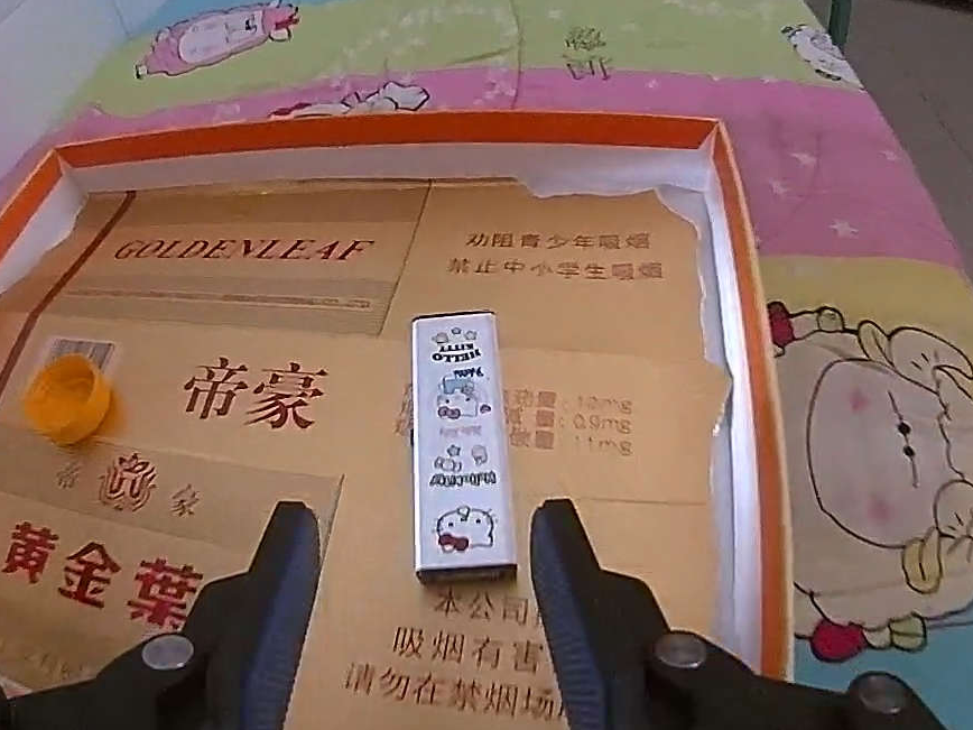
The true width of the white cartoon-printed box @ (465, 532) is 0.025 meters.
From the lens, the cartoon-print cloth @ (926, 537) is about 0.152 meters away.
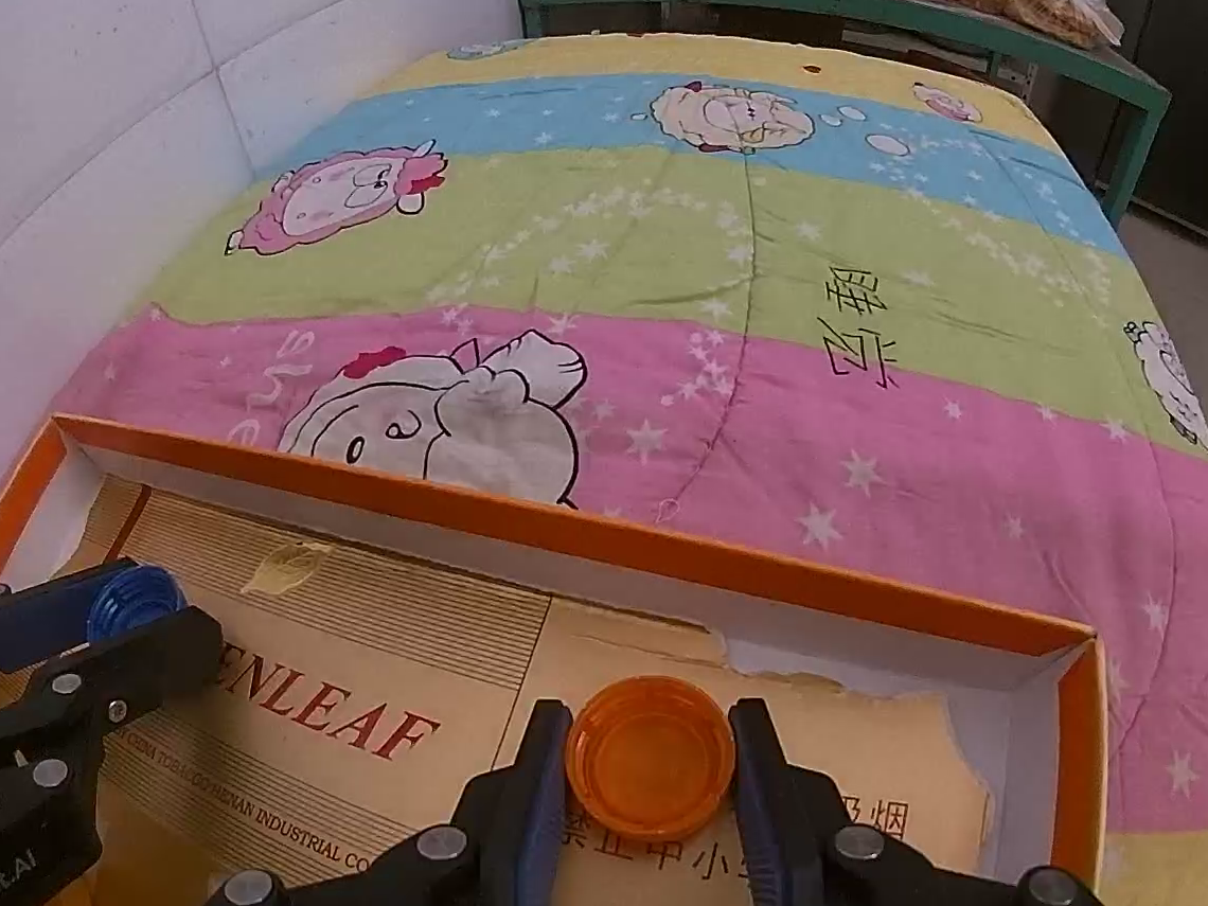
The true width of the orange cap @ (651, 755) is 0.031 meters.
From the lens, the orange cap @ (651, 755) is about 0.119 meters away.
